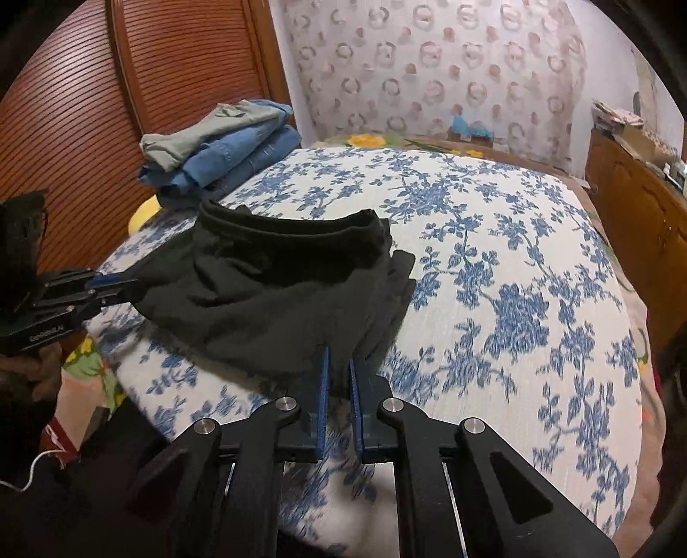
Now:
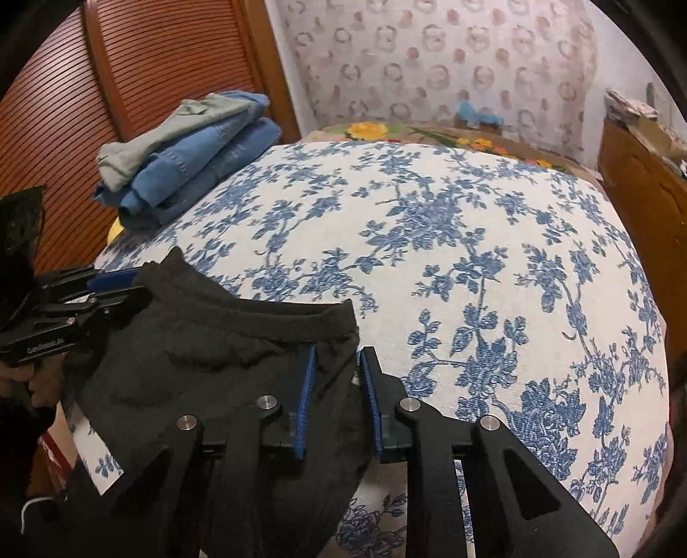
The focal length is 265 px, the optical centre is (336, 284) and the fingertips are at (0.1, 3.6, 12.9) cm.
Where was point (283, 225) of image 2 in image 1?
[320, 201]
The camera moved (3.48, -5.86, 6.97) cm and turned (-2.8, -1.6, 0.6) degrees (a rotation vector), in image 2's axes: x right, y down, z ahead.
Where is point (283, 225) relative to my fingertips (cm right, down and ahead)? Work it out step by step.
Same point in image 1: (320, 201)
Lens distortion: small
With the camera's turn undone = (320, 201) rotated by (2.8, 1.6, -0.6) degrees = (326, 187)
Shift in x = 326 - 283 = 43 px
Pixels from centre = 326 - 336 = -10 px
Depth = (focal length * move right - pixels from centre * move ahead) / shift = (265 * 3.48 - (-10) * 6.97) / 43 = (922.2 - (-69.7)) / 43 = 991.9 / 43 = 23.1 cm
Right of the camera ≈ -4.8 cm
Down from the camera ≈ -5.4 cm
From the fingertips = (right, down, depth) - fingertips = (-4.8, -5.4, 23.1) - (0.1, 3.6, 12.9) = (-4.9, -9.0, 10.2) cm
Would closing now pinch that exact spot? no
